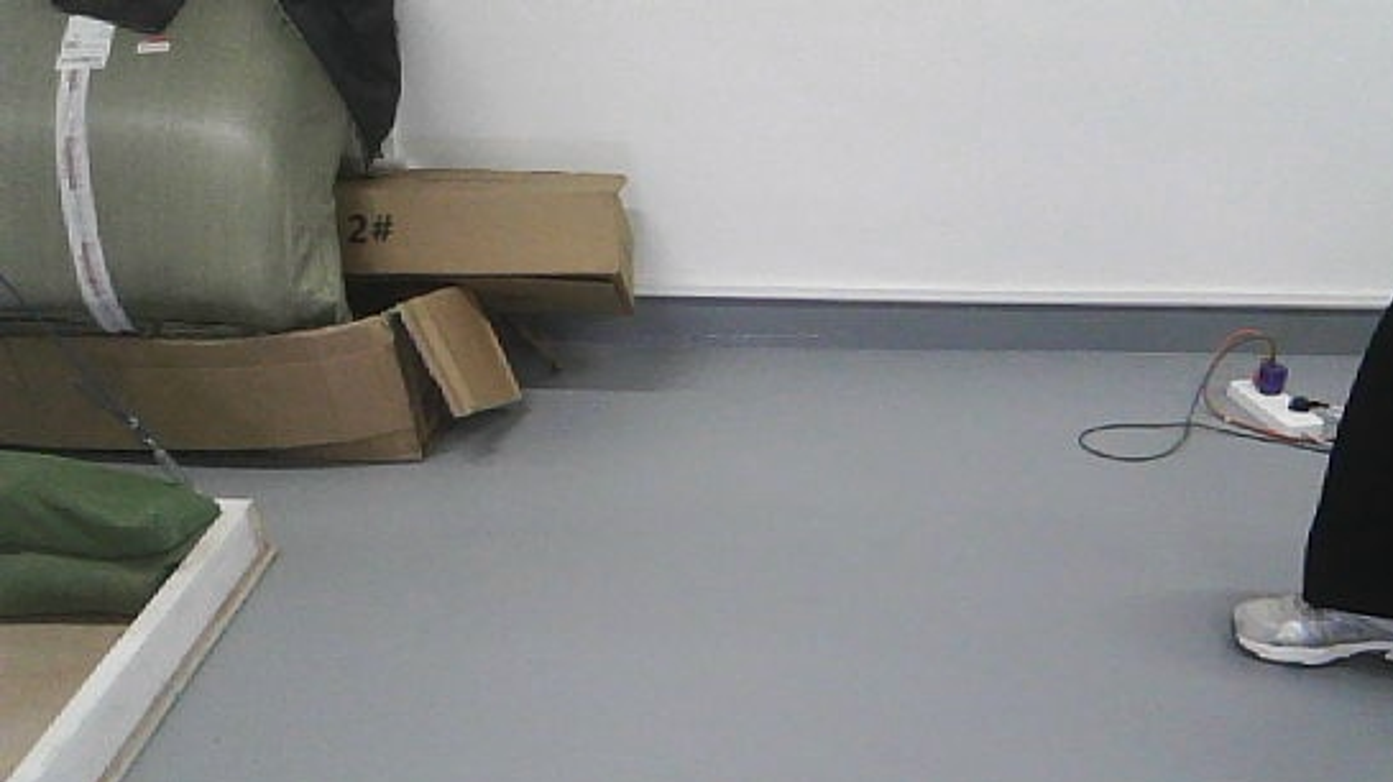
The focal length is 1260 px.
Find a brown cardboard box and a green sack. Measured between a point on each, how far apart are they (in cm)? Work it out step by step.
Brown cardboard box: pixel (538, 241), depth ≈ 224.8 cm
Green sack: pixel (93, 535), depth ≈ 165.2 cm
Difference across the image ≈ 69.7 cm
Depth difference = 224.8 − 165.2 = 59.6 cm
Total distance = √(difference across the image² + depth difference²) = √(69.7² + 59.6²) = 91.7 cm
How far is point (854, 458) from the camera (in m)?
2.220
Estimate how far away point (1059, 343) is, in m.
2.657
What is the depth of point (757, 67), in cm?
237.4
